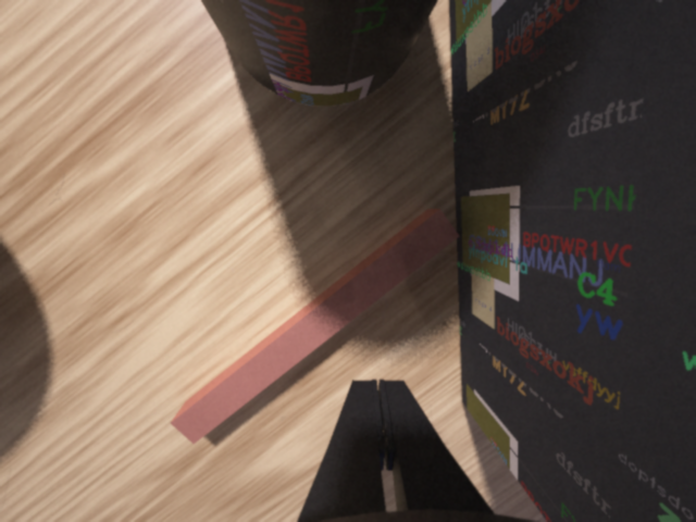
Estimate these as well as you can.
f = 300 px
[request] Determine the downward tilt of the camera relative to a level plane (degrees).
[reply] About 79 deg.
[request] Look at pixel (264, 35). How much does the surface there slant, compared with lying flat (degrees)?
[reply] About 90 deg.
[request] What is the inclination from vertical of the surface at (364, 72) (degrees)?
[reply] About 0 deg.
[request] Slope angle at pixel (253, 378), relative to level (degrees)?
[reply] About 0 deg.
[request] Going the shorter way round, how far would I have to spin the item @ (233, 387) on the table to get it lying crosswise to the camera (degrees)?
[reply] About 38 deg.
